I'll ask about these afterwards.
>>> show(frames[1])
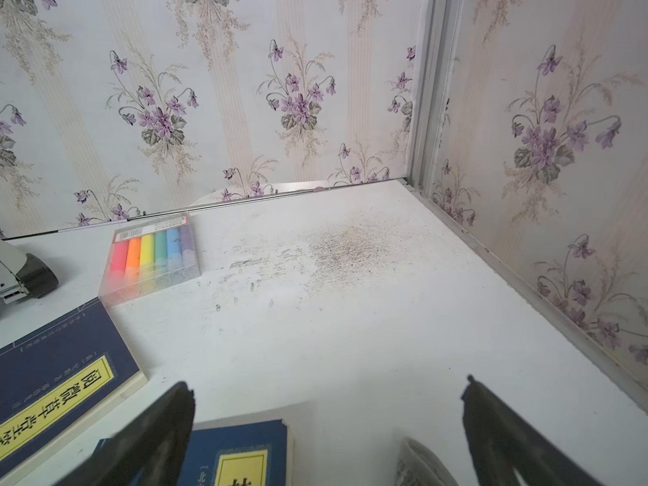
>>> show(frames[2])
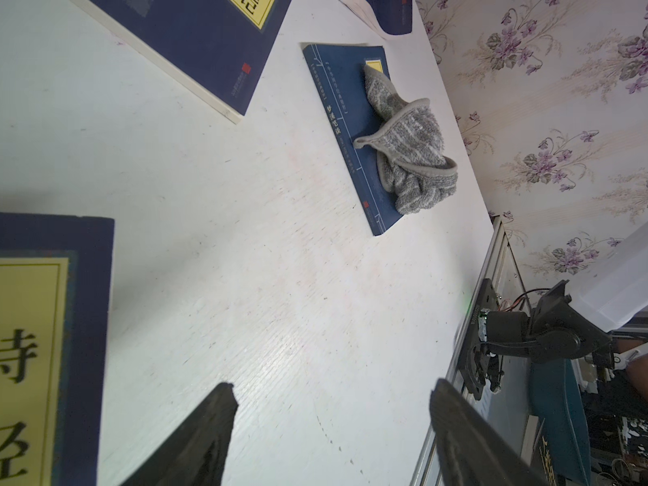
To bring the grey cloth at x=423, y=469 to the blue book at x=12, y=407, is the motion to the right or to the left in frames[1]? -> left
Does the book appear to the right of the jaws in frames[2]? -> No
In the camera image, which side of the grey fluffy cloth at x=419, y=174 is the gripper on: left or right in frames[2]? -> left
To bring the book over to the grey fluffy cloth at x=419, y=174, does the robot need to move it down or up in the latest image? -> down
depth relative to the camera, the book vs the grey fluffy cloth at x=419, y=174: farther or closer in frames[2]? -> closer
